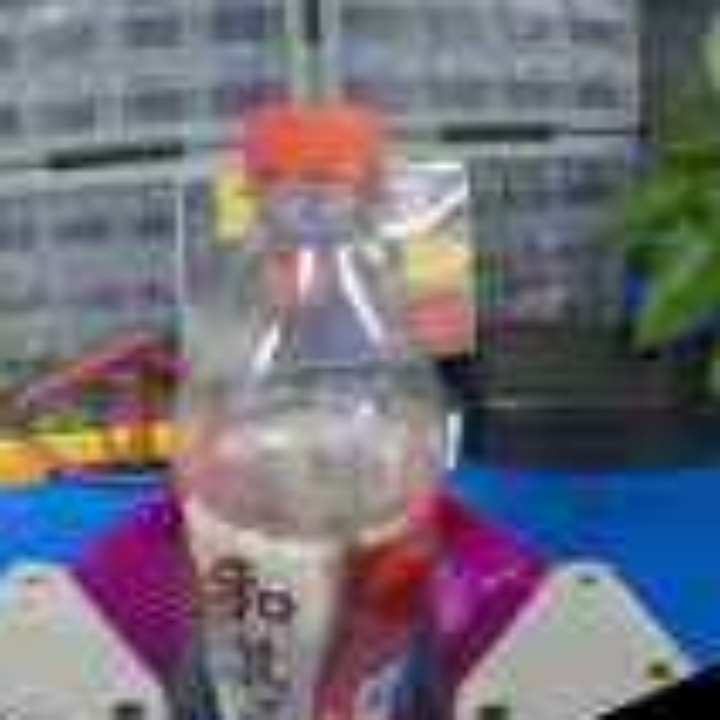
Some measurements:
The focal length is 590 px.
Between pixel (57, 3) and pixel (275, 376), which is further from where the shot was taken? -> Out of pixel (275, 376) and pixel (57, 3), the one further from the camera is pixel (57, 3).
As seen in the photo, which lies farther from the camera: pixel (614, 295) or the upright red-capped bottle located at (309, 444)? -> Of pixel (614, 295) and the upright red-capped bottle located at (309, 444), the camera is farther from pixel (614, 295).
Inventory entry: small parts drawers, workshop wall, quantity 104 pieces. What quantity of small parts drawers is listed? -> 104 pieces
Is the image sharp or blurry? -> Blurry and low resolution
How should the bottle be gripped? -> Hold it gently but firmly around the body so the thin plastic isn't crushed.
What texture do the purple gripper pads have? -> Fine parallel ridges
